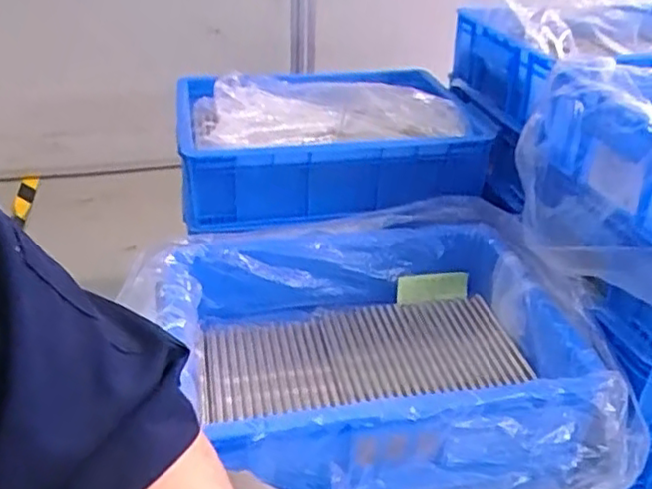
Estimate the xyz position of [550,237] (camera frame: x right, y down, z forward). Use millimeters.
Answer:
(251, -8, 734)

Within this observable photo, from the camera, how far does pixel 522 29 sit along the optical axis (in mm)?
855

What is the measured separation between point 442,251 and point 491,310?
0.337 feet

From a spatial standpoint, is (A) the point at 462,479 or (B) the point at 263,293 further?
(B) the point at 263,293

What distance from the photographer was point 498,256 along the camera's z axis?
0.797 meters

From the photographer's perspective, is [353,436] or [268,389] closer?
[353,436]

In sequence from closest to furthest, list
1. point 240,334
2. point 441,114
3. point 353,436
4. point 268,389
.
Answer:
point 353,436 → point 268,389 → point 240,334 → point 441,114

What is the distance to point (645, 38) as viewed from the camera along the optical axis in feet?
3.238

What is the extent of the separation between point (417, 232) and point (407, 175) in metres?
0.075

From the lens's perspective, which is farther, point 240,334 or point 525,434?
point 240,334

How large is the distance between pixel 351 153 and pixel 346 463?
394 millimetres

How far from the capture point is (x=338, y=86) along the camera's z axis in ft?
3.295

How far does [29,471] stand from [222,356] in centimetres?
48.4

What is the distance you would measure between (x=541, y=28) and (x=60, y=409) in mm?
809

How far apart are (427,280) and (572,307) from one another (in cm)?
19.0

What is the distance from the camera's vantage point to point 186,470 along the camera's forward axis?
306 millimetres

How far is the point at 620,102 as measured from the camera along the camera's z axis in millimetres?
628

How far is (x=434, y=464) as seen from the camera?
601 mm

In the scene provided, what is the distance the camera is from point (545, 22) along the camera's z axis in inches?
33.47

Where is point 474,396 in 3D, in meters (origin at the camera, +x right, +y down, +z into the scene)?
(0.133, 0.137, 0.592)

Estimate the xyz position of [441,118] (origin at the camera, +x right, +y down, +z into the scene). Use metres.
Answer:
(0.158, -0.173, 0.902)

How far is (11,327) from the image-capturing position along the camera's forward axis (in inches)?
9.48

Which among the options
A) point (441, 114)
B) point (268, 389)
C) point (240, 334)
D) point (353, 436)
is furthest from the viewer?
point (441, 114)
